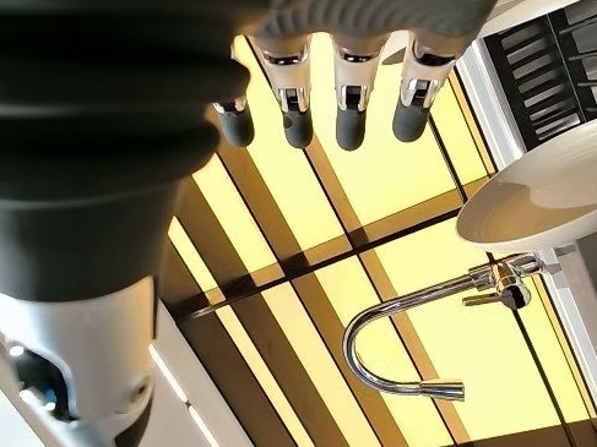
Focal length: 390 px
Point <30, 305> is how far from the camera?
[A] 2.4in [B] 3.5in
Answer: A
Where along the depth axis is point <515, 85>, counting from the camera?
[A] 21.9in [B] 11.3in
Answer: A
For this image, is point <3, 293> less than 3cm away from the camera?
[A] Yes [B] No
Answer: B
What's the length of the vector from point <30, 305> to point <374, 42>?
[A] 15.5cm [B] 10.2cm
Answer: B
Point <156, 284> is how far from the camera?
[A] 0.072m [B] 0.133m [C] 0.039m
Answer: A
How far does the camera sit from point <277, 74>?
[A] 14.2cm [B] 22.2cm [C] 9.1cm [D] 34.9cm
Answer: A
